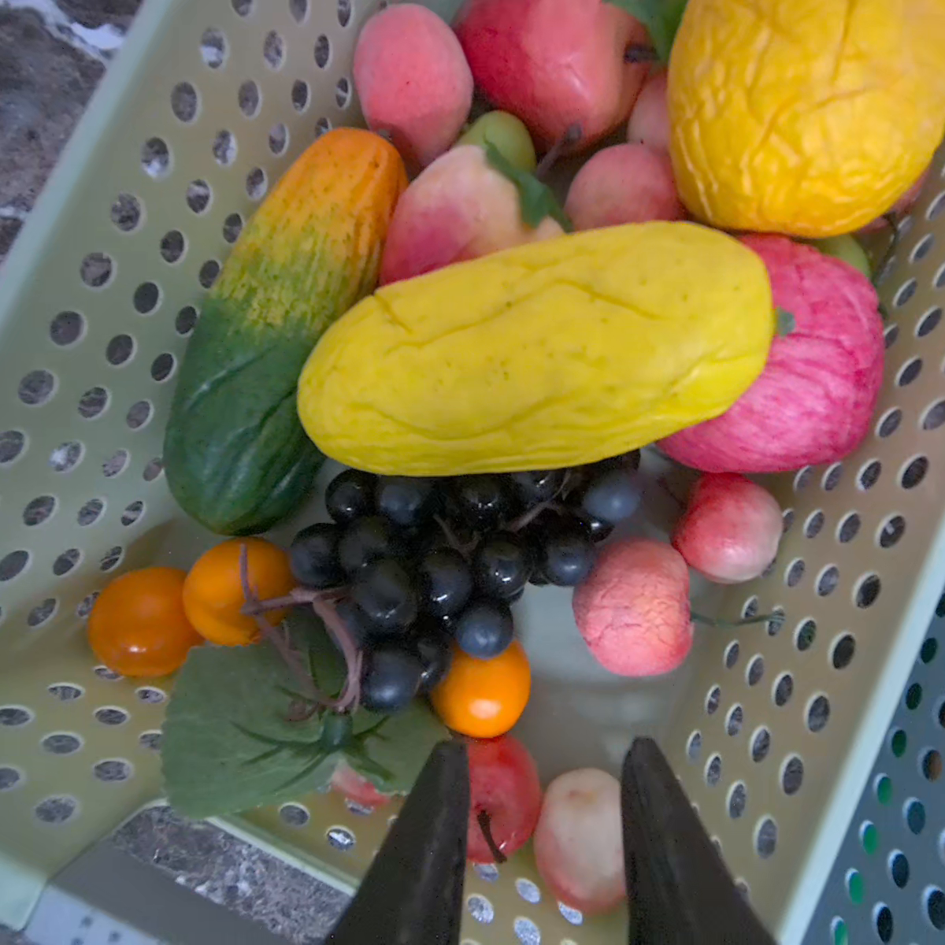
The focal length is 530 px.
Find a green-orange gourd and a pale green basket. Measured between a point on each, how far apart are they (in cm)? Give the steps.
Green-orange gourd: at (276, 327), depth ≈ 14.9 cm
Pale green basket: at (38, 457), depth ≈ 13.4 cm
Gap across the image ≈ 6.3 cm
Depth gap = 14.9 - 13.4 = 1.5 cm
Distance = √(gap across the image² + depth gap²) = √(6.3² + 1.5²) = 6.5 cm
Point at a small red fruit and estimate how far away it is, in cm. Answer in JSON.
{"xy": [505, 798], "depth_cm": 15.9}
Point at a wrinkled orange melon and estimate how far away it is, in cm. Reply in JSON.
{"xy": [816, 107], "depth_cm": 11.8}
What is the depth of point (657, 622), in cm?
15.1
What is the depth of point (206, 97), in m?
0.137
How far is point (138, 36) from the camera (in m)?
0.119
